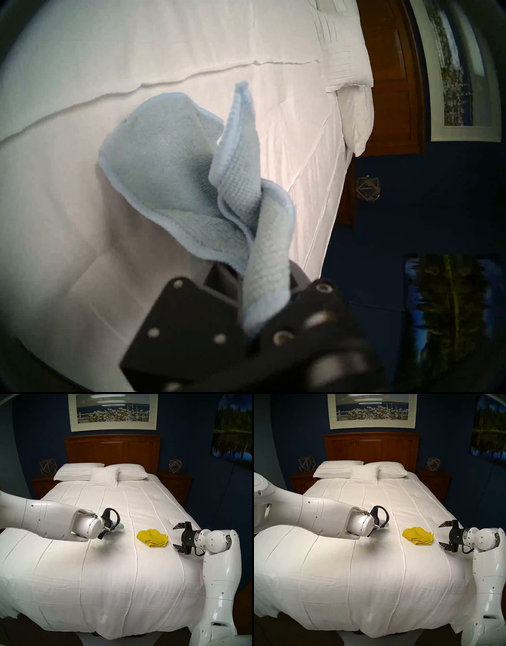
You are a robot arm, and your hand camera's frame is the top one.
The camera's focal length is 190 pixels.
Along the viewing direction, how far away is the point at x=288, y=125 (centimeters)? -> Approx. 40.4 cm
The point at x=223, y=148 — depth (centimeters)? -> Approx. 9.0 cm
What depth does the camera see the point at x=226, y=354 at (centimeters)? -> Approx. 4.9 cm
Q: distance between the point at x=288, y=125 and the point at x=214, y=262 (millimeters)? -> Approx. 372 mm
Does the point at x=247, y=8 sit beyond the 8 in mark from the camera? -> Yes
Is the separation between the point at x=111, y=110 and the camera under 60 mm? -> No
